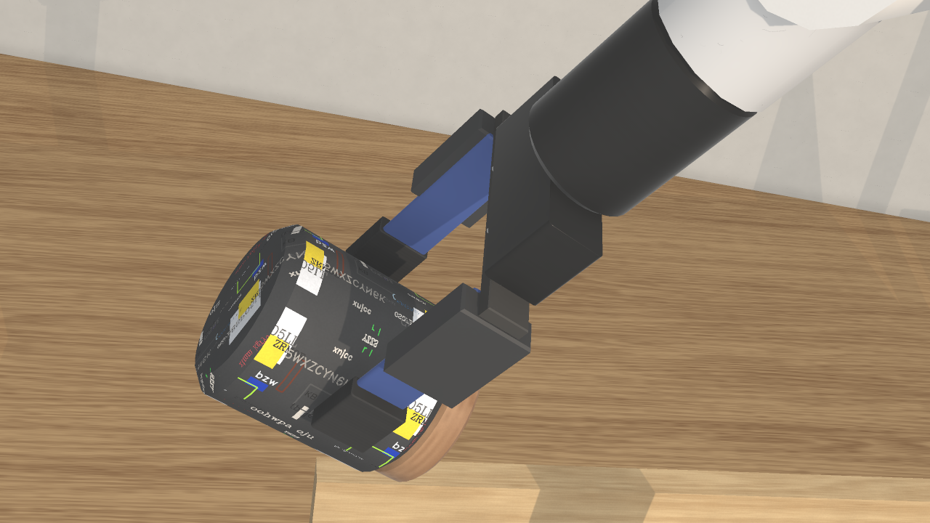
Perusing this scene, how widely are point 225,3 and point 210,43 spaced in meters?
0.140

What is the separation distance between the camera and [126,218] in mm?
2937

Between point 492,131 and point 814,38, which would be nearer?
point 814,38

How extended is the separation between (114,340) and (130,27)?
1.399 m

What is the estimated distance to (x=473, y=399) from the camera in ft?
1.630

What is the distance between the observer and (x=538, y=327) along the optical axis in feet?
9.158

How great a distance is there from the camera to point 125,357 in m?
2.466

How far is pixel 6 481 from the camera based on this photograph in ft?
6.932

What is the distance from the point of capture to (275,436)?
2.322 m

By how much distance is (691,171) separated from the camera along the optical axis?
360.9 cm

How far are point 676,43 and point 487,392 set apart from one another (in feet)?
7.262

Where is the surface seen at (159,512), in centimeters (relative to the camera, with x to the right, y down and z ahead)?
(-54.7, 44.9, 210.3)

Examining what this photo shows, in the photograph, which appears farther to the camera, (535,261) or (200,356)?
(200,356)

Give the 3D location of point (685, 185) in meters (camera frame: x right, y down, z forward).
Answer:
(0.671, -0.231, 3.576)

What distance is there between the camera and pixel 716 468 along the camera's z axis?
2.443 metres

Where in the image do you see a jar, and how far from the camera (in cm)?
(316,345), 46.0 cm

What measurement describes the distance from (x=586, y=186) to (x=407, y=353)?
8.7 cm
